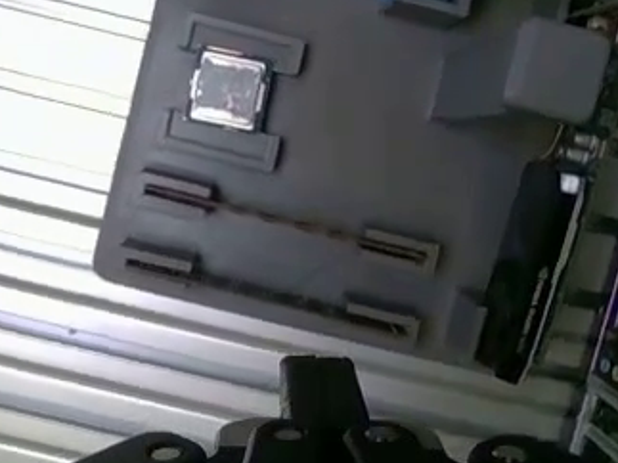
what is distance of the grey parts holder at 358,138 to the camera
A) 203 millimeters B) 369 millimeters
B)

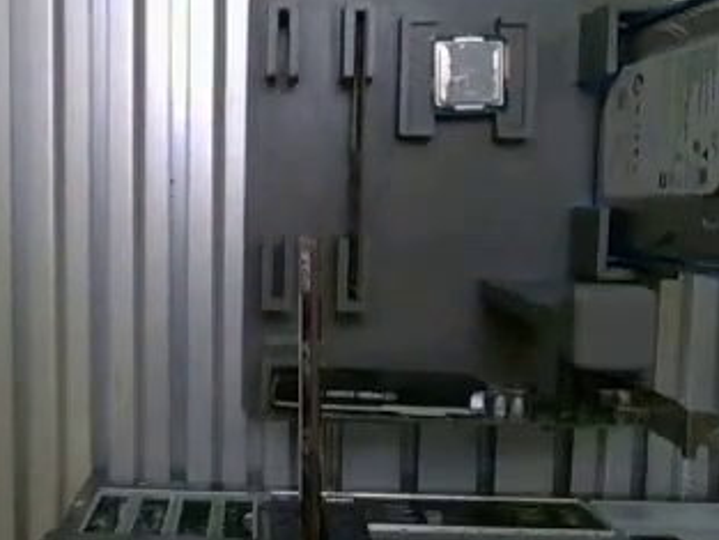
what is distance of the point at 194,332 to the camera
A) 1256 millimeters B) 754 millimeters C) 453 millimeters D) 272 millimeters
C)

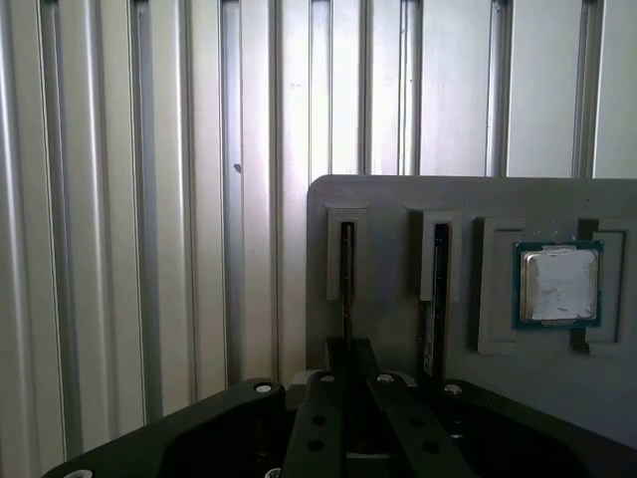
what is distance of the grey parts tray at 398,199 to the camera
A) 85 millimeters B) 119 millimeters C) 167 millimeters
C)

